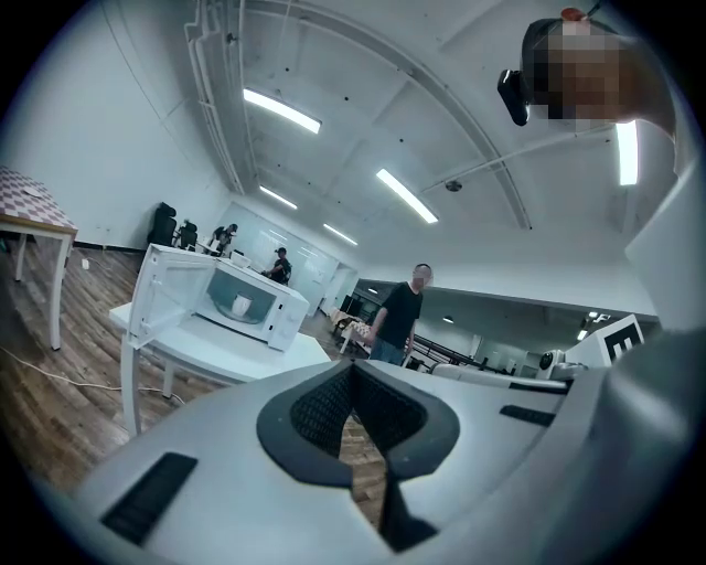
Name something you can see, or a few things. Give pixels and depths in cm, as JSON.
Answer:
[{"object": "cup", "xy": [241, 307], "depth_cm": 65.2}]

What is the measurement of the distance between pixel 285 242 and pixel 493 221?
5.644 metres

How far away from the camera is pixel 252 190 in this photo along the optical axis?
4.818 m

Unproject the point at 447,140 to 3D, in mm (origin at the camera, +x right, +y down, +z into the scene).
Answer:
(1350, -1979, 1759)

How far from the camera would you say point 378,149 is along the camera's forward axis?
250.7cm

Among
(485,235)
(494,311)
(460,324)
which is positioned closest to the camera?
(485,235)

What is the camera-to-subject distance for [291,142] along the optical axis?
3099 millimetres

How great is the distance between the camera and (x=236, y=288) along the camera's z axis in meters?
0.738

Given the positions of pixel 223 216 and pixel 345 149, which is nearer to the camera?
pixel 345 149

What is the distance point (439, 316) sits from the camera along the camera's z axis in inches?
270.26

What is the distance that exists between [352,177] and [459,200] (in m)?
2.385

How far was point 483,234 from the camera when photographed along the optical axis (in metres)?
2.722

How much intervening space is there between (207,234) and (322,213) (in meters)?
3.896

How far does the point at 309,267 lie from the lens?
5513mm

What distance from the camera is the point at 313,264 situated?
5580mm

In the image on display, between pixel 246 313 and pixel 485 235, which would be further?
pixel 485 235

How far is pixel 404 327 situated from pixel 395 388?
1804mm

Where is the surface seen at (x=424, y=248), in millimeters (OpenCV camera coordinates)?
(1794, -776, 3921)
